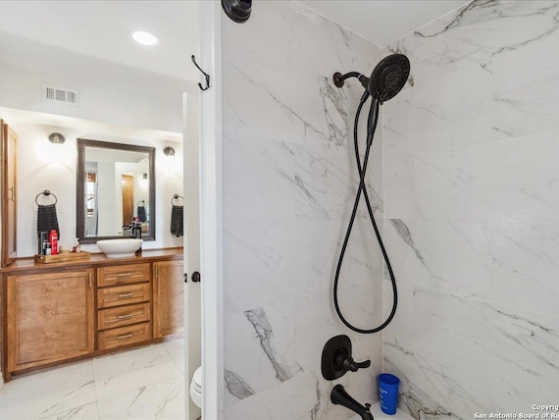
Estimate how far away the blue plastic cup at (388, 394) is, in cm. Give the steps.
Edges: (388, 373), (388, 415)
Physical size: about 21.1 cm
Apparent size = 415 - 373 = 42 px
Focal length: about 280 px
Depth = focal length * physical size / apparent size = 280 * 21.1 / 42 = 140.7 cm
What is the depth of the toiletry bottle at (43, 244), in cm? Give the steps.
Edges: (43, 231), (43, 255)
Physical size: about 23.2 cm
Apparent size = 255 - 231 = 24 px
Depth = focal length * physical size / apparent size = 280 * 23.2 / 24 = 270.7 cm
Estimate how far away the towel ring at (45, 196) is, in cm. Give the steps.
Edges: (34, 198), (57, 198)
Physical size: about 23.2 cm
Apparent size = 57 - 34 = 23 px
Depth = focal length * physical size / apparent size = 280 * 23.2 / 23 = 282.4 cm
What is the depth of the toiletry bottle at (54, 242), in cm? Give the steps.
Edges: (52, 229), (54, 254)
Physical size: about 24.5 cm
Apparent size = sqrt((54 - 52)^2 + (254 - 229)^2) = 25 px
Depth = focal length * physical size / apparent size = 280 * 24.5 / 25 = 274.4 cm
